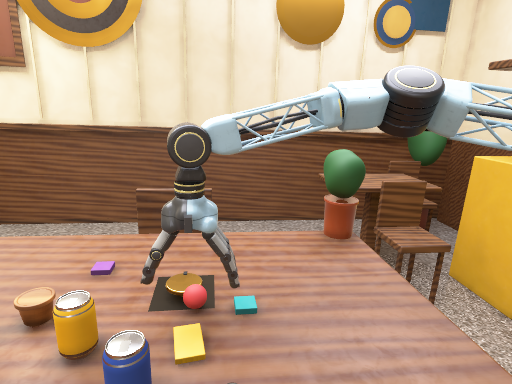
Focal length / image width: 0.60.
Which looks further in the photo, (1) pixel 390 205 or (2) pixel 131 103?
(2) pixel 131 103

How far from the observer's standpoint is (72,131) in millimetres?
3024

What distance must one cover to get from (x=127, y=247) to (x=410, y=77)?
3.017 ft

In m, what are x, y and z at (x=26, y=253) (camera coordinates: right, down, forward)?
(-0.698, 0.187, 0.960)

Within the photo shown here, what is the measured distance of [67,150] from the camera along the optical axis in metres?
3.063

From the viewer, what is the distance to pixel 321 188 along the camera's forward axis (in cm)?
352.7

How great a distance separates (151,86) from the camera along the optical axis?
3.086m

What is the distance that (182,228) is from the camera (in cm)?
60.2

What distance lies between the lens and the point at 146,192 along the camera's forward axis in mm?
1676

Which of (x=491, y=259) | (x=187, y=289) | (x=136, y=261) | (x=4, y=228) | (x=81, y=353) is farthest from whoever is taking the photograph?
(x=4, y=228)

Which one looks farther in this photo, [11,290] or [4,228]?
[4,228]

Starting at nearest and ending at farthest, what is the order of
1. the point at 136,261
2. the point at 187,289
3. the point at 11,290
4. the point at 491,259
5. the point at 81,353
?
1. the point at 81,353
2. the point at 187,289
3. the point at 11,290
4. the point at 136,261
5. the point at 491,259

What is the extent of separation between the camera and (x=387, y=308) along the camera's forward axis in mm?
758

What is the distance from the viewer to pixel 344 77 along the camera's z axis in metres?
3.314

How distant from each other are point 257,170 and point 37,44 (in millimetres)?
2341

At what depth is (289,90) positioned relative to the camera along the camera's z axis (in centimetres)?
327.4

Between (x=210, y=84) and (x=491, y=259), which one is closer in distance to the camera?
(x=491, y=259)

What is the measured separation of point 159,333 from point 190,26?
3.022 m

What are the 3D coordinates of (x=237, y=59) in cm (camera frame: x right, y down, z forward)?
(-18.3, -131.2, 312.7)

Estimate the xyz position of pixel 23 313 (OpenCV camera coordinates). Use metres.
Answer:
(-0.471, 0.246, 0.640)

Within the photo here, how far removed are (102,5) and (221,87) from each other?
4.062 ft

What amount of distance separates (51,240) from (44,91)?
2.573 meters

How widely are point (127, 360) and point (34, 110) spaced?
3.355 meters
